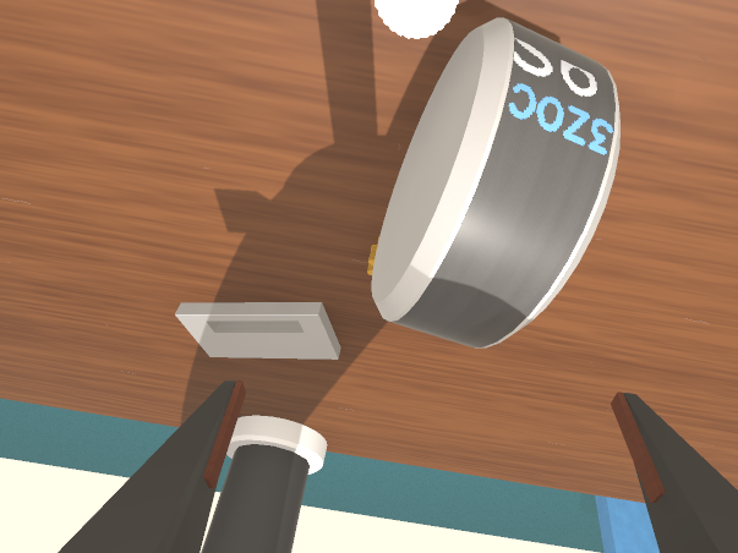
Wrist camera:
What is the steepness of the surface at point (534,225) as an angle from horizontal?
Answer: Around 31 deg.
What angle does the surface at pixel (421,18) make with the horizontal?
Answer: Around 0 deg.
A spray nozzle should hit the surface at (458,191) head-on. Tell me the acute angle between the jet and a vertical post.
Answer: Around 53 deg.
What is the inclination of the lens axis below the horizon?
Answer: Around 41 deg.
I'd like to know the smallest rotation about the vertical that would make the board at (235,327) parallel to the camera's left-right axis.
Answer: Around 11 deg.
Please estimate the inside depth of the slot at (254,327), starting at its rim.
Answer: Around 8 mm.
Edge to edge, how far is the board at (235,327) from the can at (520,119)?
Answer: Around 92 mm.
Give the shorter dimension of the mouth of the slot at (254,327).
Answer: Around 11 mm.
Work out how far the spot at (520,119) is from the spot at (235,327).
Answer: Around 224 mm.
